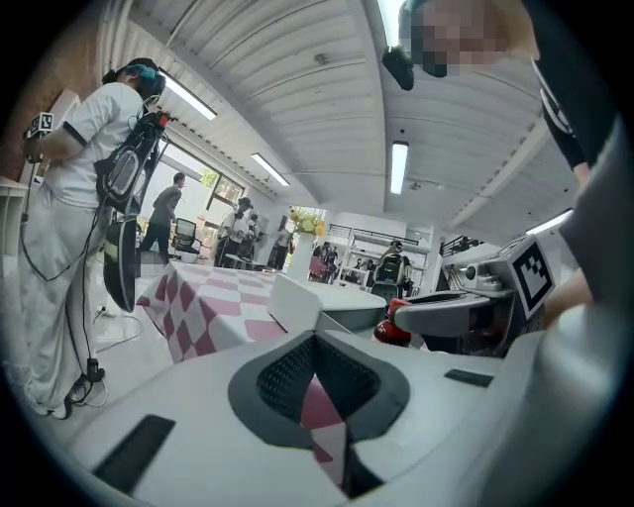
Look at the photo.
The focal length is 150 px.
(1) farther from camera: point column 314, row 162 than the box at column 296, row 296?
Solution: Yes.
